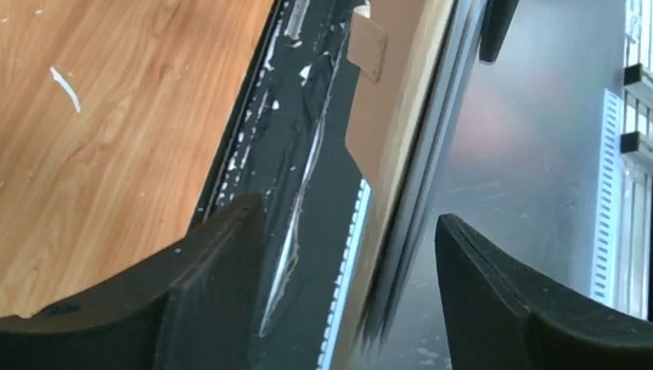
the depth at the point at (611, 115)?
about 0.701 metres
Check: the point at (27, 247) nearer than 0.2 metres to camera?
no
